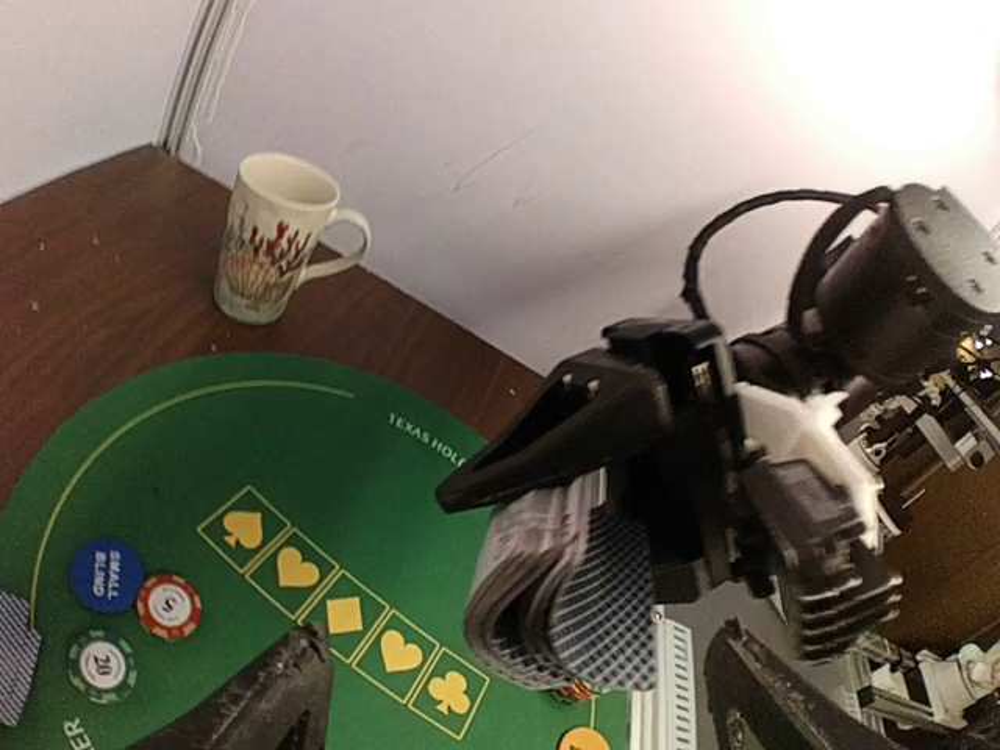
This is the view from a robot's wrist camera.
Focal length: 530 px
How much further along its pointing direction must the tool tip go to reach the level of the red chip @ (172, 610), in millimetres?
It's 102 mm.
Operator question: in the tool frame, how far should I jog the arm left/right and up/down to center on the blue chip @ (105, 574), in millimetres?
It's 247 mm left and 111 mm down.
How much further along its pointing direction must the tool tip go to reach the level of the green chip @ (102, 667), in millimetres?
It's 47 mm.
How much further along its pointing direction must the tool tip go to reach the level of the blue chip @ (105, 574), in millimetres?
It's 101 mm.
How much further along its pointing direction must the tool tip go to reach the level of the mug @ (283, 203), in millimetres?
It's 328 mm.
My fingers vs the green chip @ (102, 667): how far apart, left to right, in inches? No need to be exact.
9 in left or so.
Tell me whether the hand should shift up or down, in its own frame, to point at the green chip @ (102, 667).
Go down.
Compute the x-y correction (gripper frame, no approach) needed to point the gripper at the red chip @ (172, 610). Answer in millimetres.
Go 202 mm left and 132 mm down.
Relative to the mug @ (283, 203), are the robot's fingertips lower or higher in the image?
The robot's fingertips are lower in the image.
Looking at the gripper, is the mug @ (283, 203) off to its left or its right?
It's left for the mug @ (283, 203).
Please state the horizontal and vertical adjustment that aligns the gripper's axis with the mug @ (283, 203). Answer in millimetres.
It's 187 mm left and 65 mm up.
